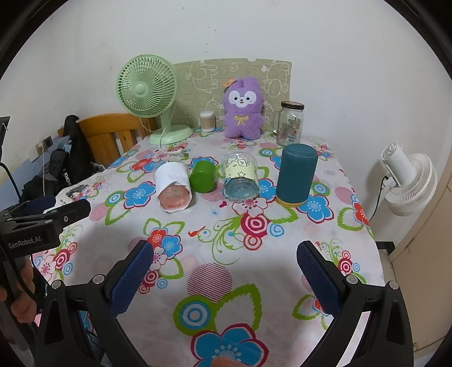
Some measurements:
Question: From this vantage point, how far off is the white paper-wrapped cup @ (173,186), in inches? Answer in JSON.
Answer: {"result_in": 11.0}

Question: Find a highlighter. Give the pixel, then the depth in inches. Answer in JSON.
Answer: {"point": null, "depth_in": null}

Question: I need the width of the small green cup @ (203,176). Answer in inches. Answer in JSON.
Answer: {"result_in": 2.0}

